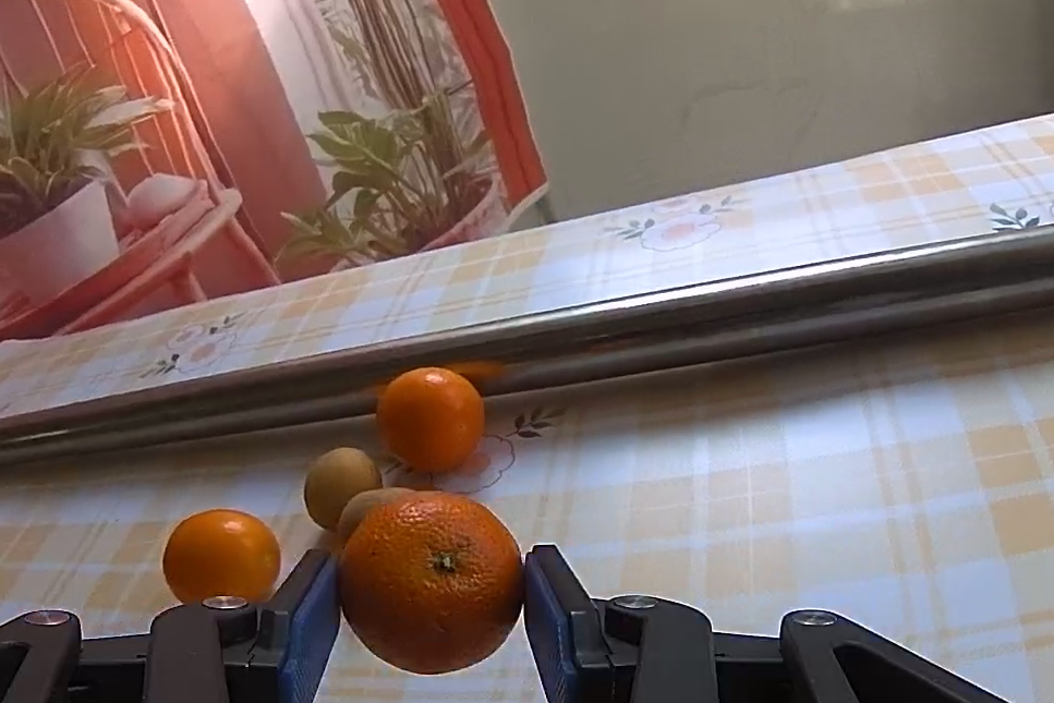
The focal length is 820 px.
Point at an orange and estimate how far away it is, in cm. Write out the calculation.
Position in the image: (433, 582)
Endpoints: (429, 491), (429, 675)
Span in pixels = 675 − 491 = 184 px
Actual span ≈ 3.2 cm
Distance from the camera = focal length × actual span ÷ span in pixels = 820 × 3.2 ÷ 184 = 14.3 cm
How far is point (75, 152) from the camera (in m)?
0.766
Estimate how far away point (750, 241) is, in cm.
33.6
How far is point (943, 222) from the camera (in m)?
0.289
